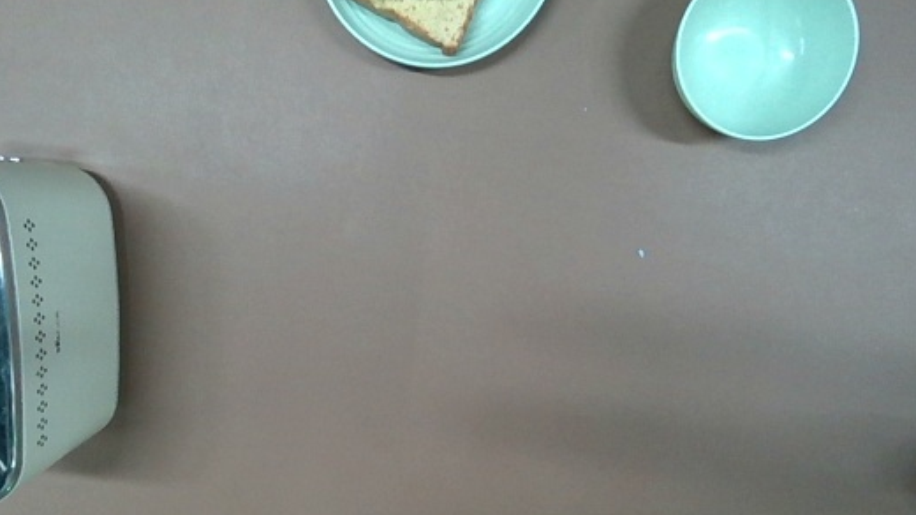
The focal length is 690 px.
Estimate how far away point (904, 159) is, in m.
0.569
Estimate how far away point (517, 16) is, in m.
0.555
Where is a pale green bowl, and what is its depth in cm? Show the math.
Position in the image: (767, 41)
Endpoints: (688, 7), (845, 86)
Apparent span = √((845 - 688)² + (86 - 7)²) = 176 px
Physical span ≈ 13.5 cm
Distance from the camera = focal length × physical span / apparent span = 690 × 13.5 / 176 = 52.9 cm
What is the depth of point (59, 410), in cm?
52.9
